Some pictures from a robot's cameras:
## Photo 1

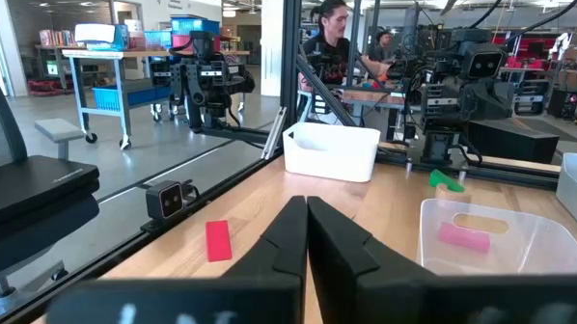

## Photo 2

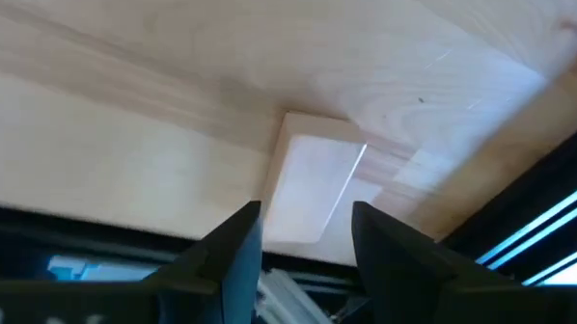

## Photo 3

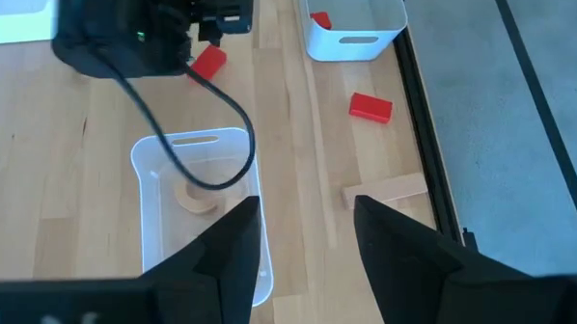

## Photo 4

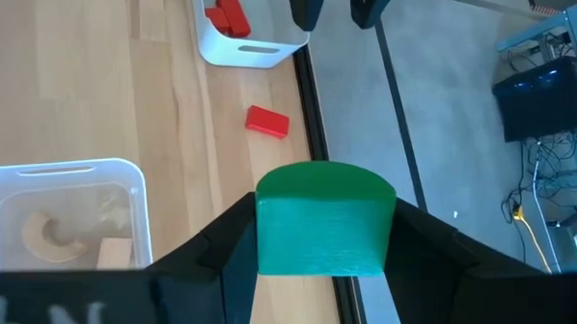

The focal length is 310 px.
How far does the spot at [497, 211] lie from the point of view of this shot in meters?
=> About 2.11 m
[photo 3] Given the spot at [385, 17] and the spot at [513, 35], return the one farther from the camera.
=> The spot at [513, 35]
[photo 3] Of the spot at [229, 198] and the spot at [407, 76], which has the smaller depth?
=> The spot at [229, 198]
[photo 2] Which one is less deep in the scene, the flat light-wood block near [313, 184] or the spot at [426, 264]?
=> The spot at [426, 264]
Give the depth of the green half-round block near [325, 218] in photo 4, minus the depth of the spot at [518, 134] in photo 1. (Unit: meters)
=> -2.38 m
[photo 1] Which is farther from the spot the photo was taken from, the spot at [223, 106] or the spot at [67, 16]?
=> The spot at [67, 16]
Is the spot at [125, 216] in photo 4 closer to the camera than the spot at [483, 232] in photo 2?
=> No
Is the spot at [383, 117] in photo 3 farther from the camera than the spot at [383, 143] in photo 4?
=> No
